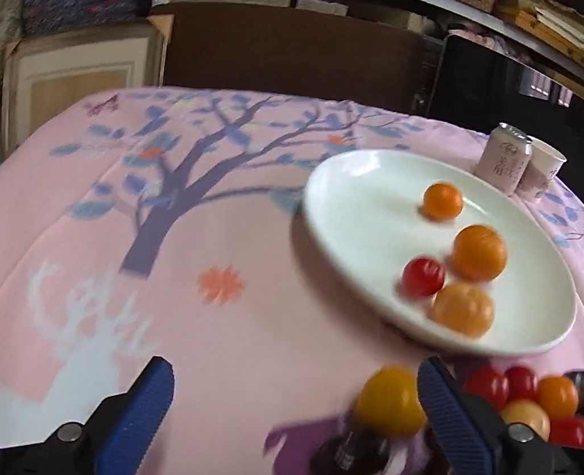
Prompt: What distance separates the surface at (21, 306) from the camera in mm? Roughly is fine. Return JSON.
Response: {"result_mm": 171}

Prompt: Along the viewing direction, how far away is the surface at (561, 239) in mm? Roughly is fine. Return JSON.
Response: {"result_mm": 356}

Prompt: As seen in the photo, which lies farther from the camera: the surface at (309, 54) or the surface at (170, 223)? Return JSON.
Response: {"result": "surface at (309, 54)"}

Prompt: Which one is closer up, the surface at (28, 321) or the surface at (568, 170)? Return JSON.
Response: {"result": "surface at (28, 321)"}

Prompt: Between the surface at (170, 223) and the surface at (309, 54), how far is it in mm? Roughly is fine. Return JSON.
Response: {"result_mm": 949}

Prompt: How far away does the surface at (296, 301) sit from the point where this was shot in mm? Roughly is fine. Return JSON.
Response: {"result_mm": 222}

